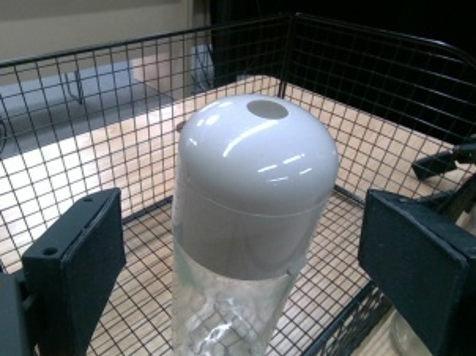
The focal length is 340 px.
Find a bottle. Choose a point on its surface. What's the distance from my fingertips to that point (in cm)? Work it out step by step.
Where the fingertips would meet: pixel (240, 211), depth ≈ 11.4 cm
Bottle: pixel (259, 158), depth ≈ 10.5 cm
Forward = object depth - fingertip depth = 10.5 - 11.4 = -0.9 cm
Right of the fingertips ≈ 0.5 cm
Down from the fingertips ≈ -1.7 cm
Straight-line distance = sqrt(forward^2 + right^2 + down^2) = sqrt((-0.9)^2 + 0.5^2 + (-1.7)^2) = 2.0 cm
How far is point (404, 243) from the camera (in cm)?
7.5
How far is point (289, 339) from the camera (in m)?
0.238
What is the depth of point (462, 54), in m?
0.247
